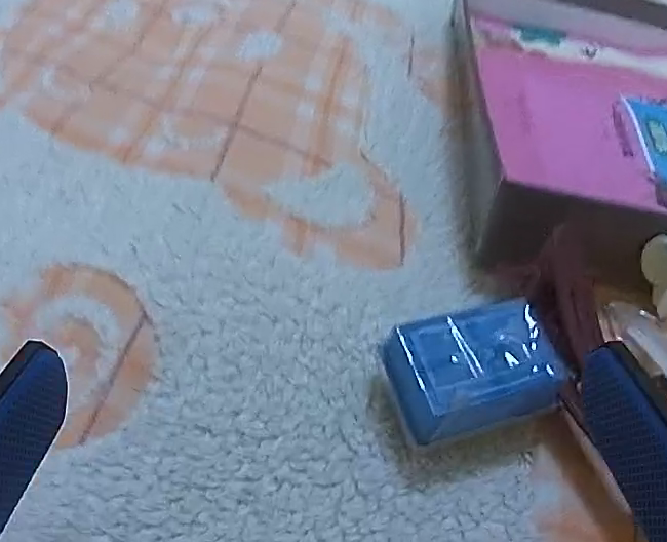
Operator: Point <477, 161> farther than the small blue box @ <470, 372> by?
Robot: 7.8 centimeters.
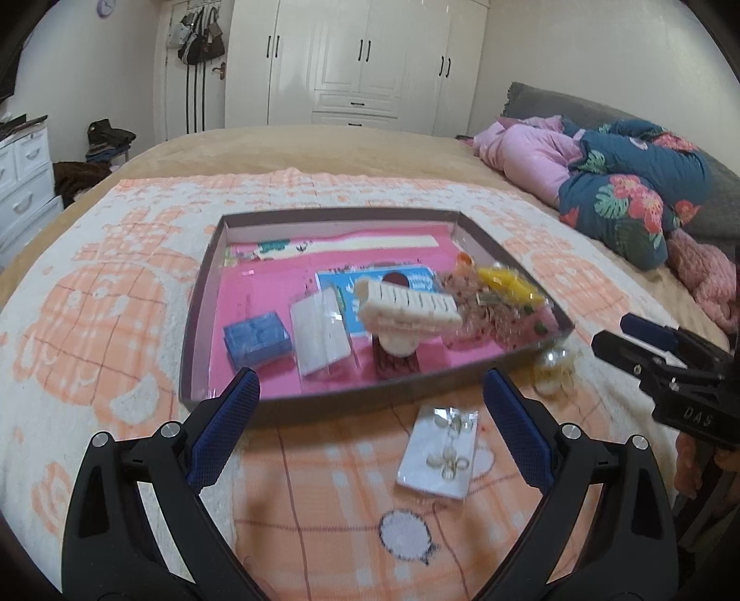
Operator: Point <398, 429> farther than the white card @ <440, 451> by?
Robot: 2.2 centimeters.
